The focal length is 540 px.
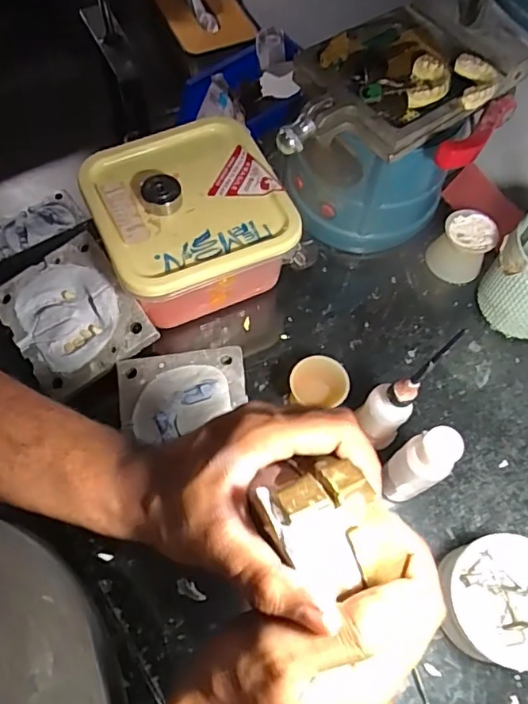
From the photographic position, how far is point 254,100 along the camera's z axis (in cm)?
81.6

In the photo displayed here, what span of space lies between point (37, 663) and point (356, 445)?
0.17 meters

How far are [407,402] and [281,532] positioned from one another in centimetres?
22.8

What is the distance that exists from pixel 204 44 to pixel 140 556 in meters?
0.80

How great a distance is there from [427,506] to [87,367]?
1.098ft

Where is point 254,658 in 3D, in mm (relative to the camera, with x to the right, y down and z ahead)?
(-4, 128, 226)

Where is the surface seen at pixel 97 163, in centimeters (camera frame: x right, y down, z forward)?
(-15.8, -17.9, 51.1)

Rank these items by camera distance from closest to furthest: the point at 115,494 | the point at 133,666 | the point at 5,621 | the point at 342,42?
the point at 5,621 < the point at 115,494 < the point at 133,666 < the point at 342,42

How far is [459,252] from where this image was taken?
0.57 meters

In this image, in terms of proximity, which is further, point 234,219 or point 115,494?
point 234,219

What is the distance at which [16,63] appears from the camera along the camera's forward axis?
0.90 meters

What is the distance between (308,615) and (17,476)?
0.17m

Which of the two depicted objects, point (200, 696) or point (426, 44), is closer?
point (200, 696)

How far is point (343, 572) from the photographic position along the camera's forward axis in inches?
9.36

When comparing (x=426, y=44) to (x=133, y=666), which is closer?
(x=133, y=666)

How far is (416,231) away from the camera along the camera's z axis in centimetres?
59.7

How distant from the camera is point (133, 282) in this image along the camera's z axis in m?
0.46

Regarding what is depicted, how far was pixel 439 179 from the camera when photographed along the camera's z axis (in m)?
0.54

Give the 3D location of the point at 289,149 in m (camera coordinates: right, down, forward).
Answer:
(0.022, -0.175, 0.466)

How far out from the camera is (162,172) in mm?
517

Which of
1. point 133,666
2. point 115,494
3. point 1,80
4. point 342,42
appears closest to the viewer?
point 115,494

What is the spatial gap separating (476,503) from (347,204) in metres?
0.31

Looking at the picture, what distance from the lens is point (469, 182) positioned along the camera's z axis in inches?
25.48
